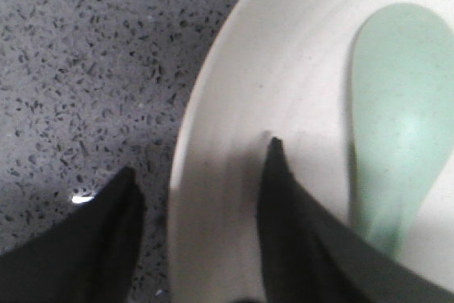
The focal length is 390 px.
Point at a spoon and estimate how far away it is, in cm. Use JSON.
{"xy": [407, 92], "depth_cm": 12.8}
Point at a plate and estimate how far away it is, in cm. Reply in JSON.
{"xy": [272, 78], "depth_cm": 12.6}
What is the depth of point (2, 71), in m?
0.14
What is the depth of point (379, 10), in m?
0.13
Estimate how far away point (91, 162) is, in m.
0.13
